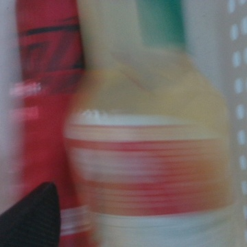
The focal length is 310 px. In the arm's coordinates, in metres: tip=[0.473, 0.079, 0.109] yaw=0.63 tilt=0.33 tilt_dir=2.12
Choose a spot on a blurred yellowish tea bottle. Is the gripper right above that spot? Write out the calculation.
Blurred yellowish tea bottle: at (149, 158)
Spot straight below the gripper: (150, 172)
Error right in the image ≈ 0.000 m
Error up in the image ≈ 0.007 m
Image right, in the arm's axes = (cos(yaw), sin(yaw)) = (cos(0.63), sin(0.63)) = (0.808, 0.589)
Image up, in the arm's axes = (-sin(yaw), cos(yaw)) = (-0.589, 0.808)
Move = error right · image right + error up · image up = 0.000 · (0.808, 0.589) + 0.007 · (-0.589, 0.808) = (-0.004, 0.006) m
New position = tip + move = (0.473, 0.079) + (-0.004, 0.006) = (0.469, 0.085) m
Distance to move = √((-0.004)² + 0.006²) = 0.007 m
Lined up (within 0.02 m)? 0.007 < 0.02, so yes
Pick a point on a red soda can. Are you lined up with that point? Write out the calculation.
Red soda can: at (44, 96)
Spot straight below the gripper: (150, 172)
Error right in the image ≈ -0.053 m
Error up in the image ≈ 0.042 m
Image right, in the arm's axes = (cos(yaw), sin(yaw)) = (cos(0.63), sin(0.63)) = (0.808, 0.589)
Image up, in the arm's axes = (-sin(yaw), cos(yaw)) = (-0.589, 0.808)
Move = error right · image right + error up · image up = -0.053 · (0.808, 0.589) + 0.042 · (-0.589, 0.808) = (-0.068, 0.003) m
New position = tip + move = (0.473, 0.079) + (-0.068, 0.003) = (0.405, 0.082) m
Distance to move = √((-0.068)² + 0.003²) = 0.068 m
Lined up (within 0.02 m)? 0.068 ≥ 0.02, so no
